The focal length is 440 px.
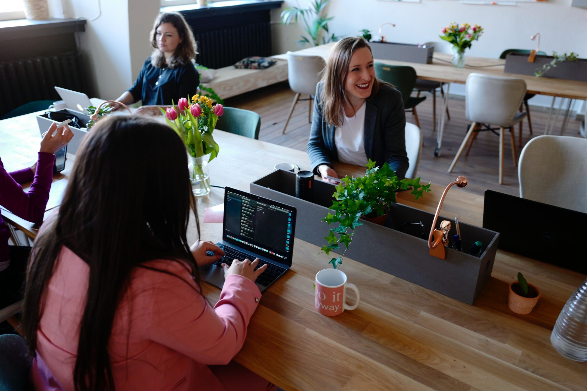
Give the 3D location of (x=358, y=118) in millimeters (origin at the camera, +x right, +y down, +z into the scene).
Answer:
(313, -374, 2131)

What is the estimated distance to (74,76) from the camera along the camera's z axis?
13.6 ft

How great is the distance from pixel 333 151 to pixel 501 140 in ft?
6.86

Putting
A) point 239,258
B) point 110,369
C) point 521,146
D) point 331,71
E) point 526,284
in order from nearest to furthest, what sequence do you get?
point 110,369
point 526,284
point 239,258
point 331,71
point 521,146

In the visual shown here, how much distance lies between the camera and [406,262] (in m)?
1.27

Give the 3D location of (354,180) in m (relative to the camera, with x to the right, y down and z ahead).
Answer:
(0.19, -0.05, 1.36)

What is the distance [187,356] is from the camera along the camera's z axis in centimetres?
95

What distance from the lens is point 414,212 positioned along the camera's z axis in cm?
140

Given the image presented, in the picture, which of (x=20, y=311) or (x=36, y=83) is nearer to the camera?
(x=20, y=311)

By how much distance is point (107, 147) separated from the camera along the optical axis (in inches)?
31.7

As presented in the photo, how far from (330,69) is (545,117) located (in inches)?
168

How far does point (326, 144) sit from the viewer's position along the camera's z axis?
7.20ft

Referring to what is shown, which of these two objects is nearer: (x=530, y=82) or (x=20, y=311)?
(x=20, y=311)

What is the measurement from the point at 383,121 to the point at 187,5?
454 centimetres

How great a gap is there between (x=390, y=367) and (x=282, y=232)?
48 centimetres

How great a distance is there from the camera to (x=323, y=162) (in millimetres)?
1948

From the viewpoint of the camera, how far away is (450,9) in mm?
5704

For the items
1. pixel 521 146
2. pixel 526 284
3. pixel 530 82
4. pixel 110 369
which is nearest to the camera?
pixel 110 369

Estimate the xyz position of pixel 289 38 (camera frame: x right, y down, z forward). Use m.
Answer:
(-0.06, -2.45, 6.86)

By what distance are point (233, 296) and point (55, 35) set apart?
396 centimetres

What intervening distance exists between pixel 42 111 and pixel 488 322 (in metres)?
2.66

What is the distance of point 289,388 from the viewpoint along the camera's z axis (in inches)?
37.9

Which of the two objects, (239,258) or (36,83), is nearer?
(239,258)
